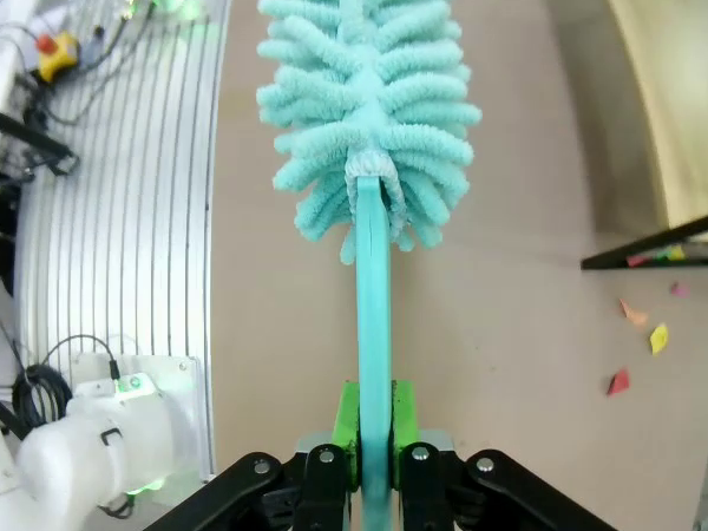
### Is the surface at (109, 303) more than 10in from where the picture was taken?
Yes

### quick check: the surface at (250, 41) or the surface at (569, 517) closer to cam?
surface at (569, 517)

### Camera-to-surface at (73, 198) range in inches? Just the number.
24.8

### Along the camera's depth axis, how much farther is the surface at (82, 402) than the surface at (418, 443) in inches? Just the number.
15.7

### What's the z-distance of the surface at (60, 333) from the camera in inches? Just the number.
23.9

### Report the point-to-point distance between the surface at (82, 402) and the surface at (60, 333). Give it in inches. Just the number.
6.8

